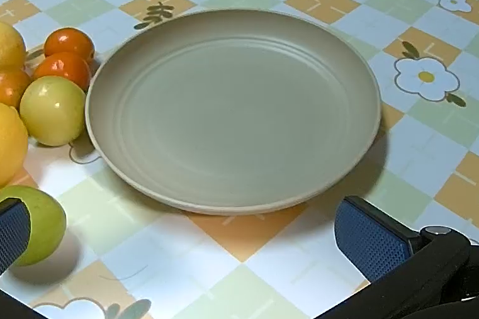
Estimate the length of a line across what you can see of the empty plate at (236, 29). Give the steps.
True span ~ 19.4 cm
Opposite edges: (85, 111), (381, 111)
Span in the image = 381 - 85 = 296 px
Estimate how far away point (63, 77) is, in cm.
33.8
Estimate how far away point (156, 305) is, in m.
0.230
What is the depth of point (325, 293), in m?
0.225
